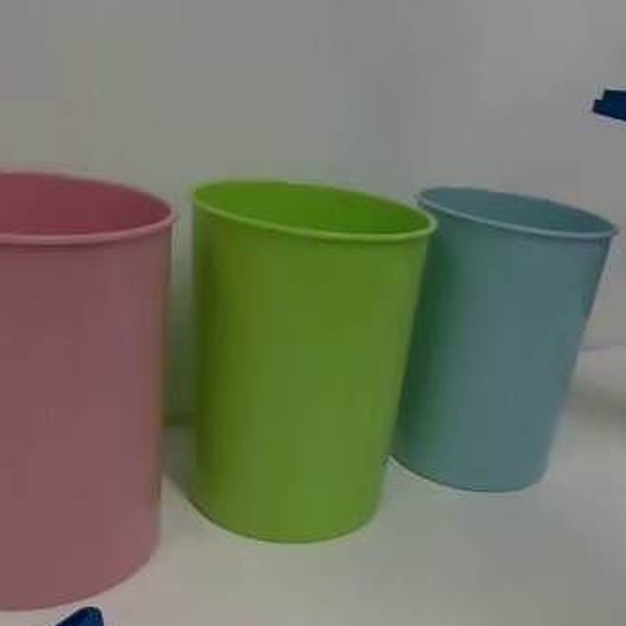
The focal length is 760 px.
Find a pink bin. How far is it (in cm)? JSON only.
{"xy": [41, 381], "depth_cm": 35.8}
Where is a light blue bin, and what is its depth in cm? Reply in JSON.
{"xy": [498, 361], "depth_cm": 54.8}
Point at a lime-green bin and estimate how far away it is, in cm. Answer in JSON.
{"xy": [300, 350], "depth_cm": 43.8}
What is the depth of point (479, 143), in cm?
69.0
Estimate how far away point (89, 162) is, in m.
0.50
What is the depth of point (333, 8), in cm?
55.1
